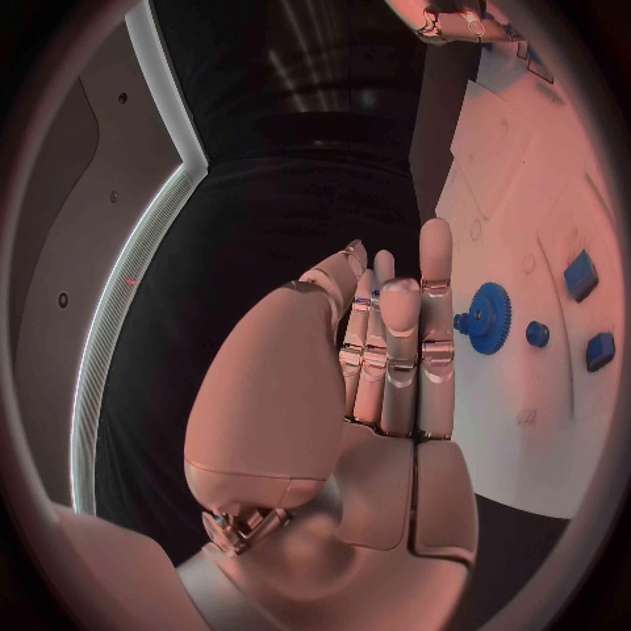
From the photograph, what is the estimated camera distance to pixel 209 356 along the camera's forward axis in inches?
27.36

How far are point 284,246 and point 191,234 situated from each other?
0.750 metres

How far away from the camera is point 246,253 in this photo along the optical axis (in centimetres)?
85.3

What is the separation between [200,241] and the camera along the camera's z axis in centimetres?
95.4

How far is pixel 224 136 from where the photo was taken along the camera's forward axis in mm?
1131

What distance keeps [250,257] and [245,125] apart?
103.6cm

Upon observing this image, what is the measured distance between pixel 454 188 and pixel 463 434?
296mm

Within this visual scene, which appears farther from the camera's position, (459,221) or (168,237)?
(168,237)

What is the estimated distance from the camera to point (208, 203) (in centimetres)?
109.6

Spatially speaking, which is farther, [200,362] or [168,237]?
[168,237]

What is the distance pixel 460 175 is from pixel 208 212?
54.34 inches

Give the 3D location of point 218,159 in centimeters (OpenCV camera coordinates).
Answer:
(-95.2, -120.1, 131.6)

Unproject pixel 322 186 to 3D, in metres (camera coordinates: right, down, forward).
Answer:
(0.028, -0.606, 0.942)

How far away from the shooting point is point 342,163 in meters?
1.004

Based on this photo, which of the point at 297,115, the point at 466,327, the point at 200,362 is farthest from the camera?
the point at 297,115

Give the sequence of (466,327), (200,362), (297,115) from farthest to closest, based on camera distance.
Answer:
(297,115) → (200,362) → (466,327)

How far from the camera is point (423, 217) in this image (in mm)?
368

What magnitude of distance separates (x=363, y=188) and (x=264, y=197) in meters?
0.589

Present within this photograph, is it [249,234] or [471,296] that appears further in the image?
[249,234]

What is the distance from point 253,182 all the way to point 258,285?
0.724 m

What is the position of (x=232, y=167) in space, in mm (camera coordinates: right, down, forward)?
(-727, -1004, 1217)

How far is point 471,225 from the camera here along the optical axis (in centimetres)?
17.6

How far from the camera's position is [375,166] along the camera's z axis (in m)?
0.960
